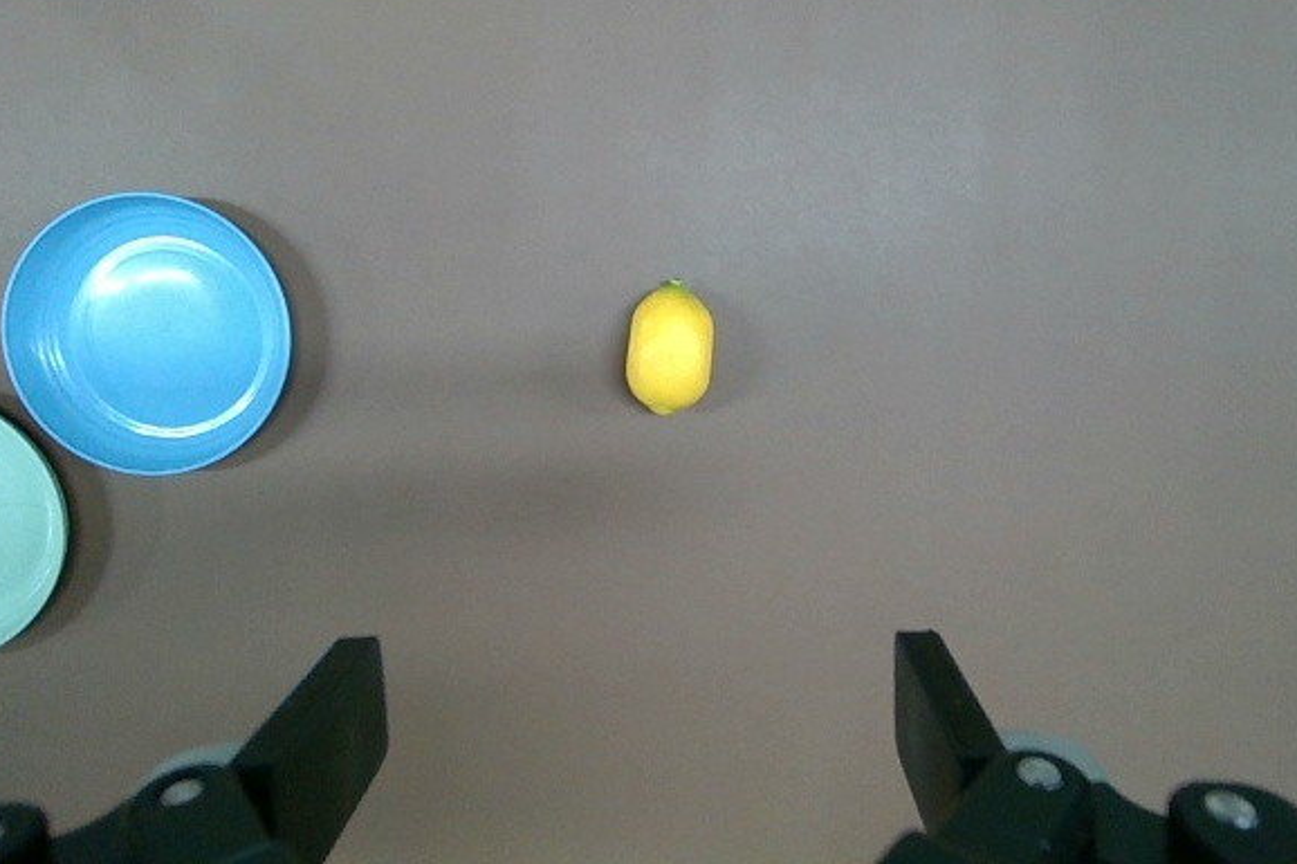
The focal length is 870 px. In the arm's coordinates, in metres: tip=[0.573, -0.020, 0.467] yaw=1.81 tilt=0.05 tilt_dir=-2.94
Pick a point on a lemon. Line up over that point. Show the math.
Lemon: pixel (672, 331)
Spot straight below the gripper: (675, 375)
Gap right in the picture ≈ -0.002 m
Gap up in the picture ≈ 0.029 m
Picture right, in the arm's axes = (cos(yaw), sin(yaw)) = (cos(1.81), sin(1.81)) = (-0.237, 0.972)
Picture up, in the arm's axes = (-sin(yaw), cos(yaw)) = (-0.972, -0.237)
Move = gap right * picture right + gap up * picture up = -0.002 * (-0.237, 0.972) + 0.029 * (-0.972, -0.237) = (-0.028, -0.009) m
Goal = tip + move = (0.573, -0.020) + (-0.028, -0.009) = (0.545, -0.029) m
Distance to move = sqrt((-0.028)^2 + (-0.009)^2) = 0.029 m
Lined up before the move (within 0.02 m)? 0.029 >= 0.02, so no
